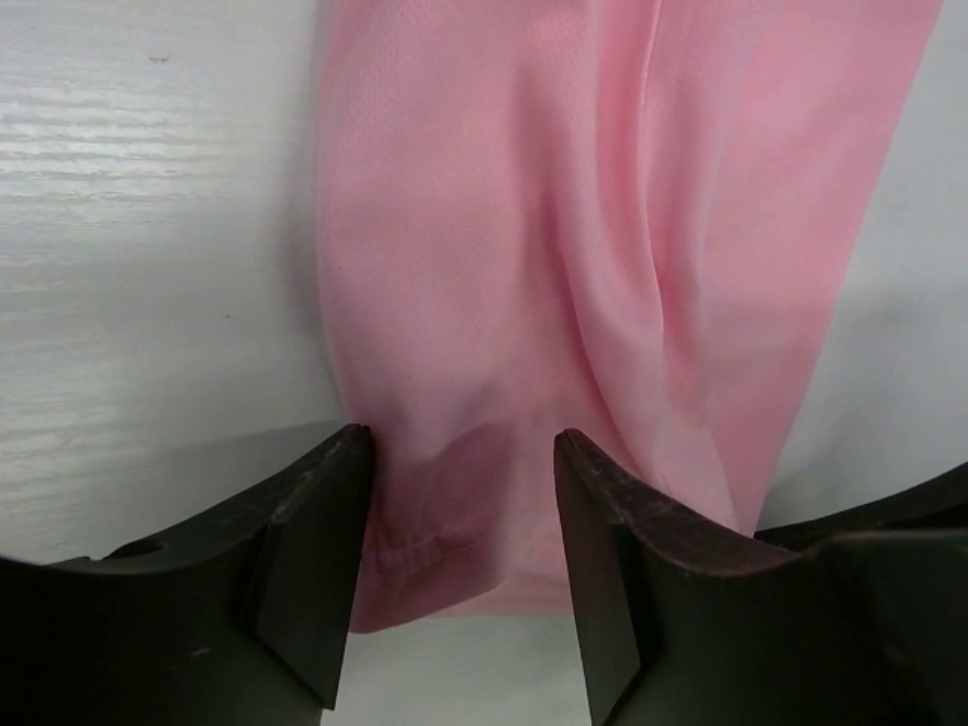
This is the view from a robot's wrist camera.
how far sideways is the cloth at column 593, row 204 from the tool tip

Right by 3.4 cm.

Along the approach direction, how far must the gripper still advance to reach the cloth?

About 5.3 cm.

